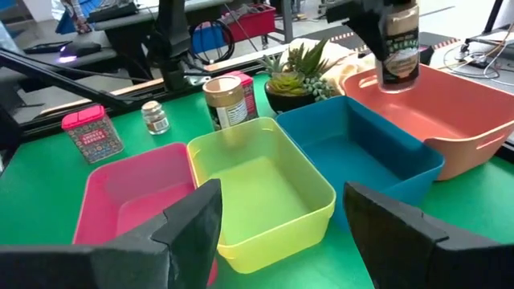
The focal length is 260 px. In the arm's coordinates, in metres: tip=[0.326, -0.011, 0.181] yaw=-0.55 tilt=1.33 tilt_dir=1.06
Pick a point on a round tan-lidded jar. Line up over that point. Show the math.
Round tan-lidded jar: at (399, 48)
Spot straight below the gripper: below the picture
Error right in the picture ~ 0.171 m
Error up in the picture ~ 0.290 m
Picture right, in the arm's axes = (cos(yaw), sin(yaw)) = (cos(-0.55), sin(-0.55)) = (0.853, -0.523)
Picture up, in the arm's axes = (-sin(yaw), cos(yaw)) = (0.523, 0.853)
Move = error right * picture right + error up * picture up = 0.171 * (0.853, -0.523) + 0.290 * (0.523, 0.853) = (0.298, 0.158) m
Target = tip + move = (0.326, -0.011) + (0.298, 0.158) = (0.624, 0.147) m
Length of the move = sqrt(0.298**2 + 0.158**2) = 0.337 m
Lined up before moving (within 0.02 m)? 0.337 >= 0.02, so no
